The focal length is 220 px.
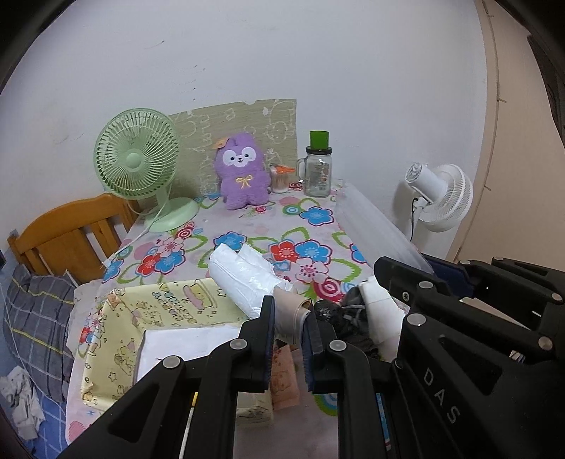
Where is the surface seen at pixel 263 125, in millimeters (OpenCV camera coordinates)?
(-65, -363, 579)

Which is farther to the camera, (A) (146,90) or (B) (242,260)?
(A) (146,90)

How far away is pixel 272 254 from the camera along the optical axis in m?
0.415

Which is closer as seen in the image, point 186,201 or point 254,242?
point 254,242

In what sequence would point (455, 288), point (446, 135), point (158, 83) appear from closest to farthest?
point (455, 288) → point (158, 83) → point (446, 135)

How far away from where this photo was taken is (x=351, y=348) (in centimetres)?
7.4

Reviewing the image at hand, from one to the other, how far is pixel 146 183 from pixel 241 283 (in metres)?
0.415

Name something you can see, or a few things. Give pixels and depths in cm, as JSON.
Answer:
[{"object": "purple plush toy", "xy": [242, 171], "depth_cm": 53.6}, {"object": "green desk fan", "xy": [138, 162], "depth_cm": 35.0}, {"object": "white plastic bag", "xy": [244, 278], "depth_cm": 13.2}, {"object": "yellow cartoon-print box", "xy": [119, 339], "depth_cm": 20.0}, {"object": "small toothpick jar", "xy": [280, 180], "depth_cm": 61.1}, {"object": "beige cloth roll", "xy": [288, 312], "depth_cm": 10.6}]

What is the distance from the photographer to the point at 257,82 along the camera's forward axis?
1.612 feet

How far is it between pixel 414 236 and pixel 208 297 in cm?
114.3

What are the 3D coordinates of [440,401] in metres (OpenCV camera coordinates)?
(0.042, 0.042, 0.035)

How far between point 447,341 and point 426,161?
100.6 cm

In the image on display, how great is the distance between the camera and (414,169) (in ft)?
2.130

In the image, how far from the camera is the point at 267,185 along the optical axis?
58.0cm

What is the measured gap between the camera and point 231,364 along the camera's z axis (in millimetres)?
65

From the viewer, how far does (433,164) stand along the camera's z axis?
77.8 centimetres

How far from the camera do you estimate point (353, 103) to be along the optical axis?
581 mm

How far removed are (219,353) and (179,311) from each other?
0.212 m
